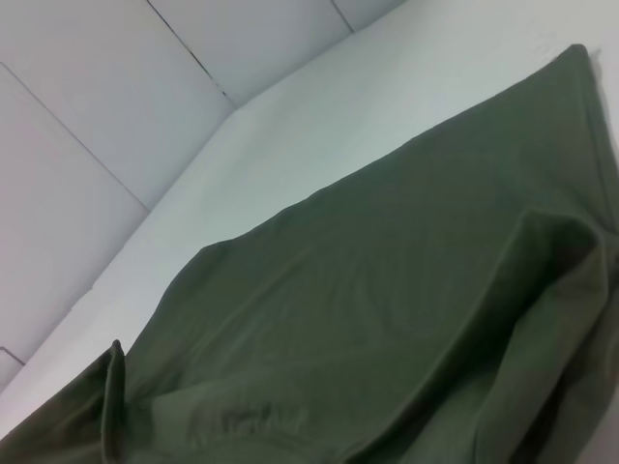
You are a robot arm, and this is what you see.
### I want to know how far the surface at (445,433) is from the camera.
Around 28.7 centimeters.

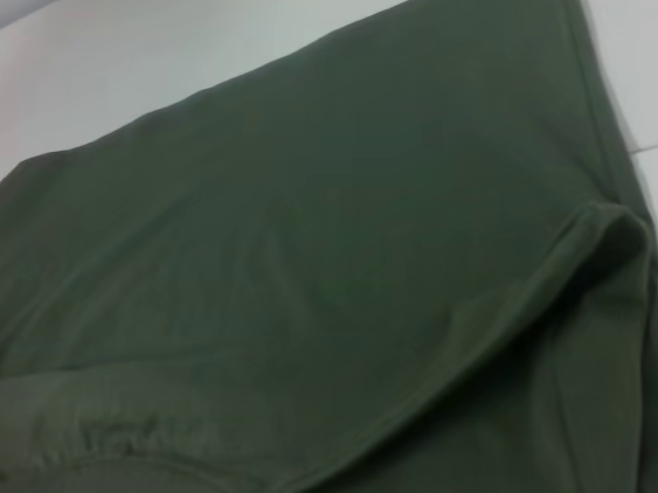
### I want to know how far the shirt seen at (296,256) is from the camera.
Around 38.5 centimeters.

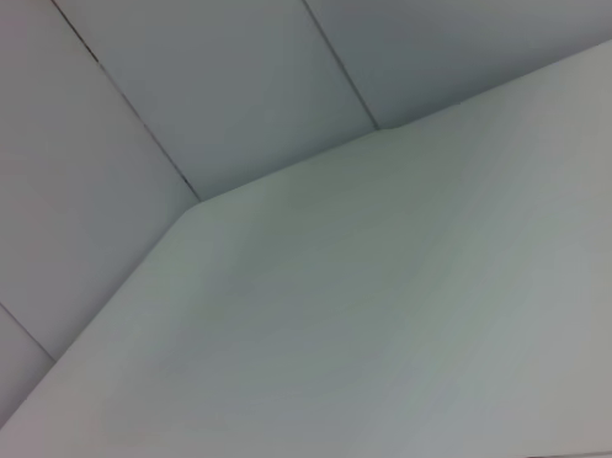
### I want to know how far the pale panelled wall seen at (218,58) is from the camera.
Around 107.2 centimeters.

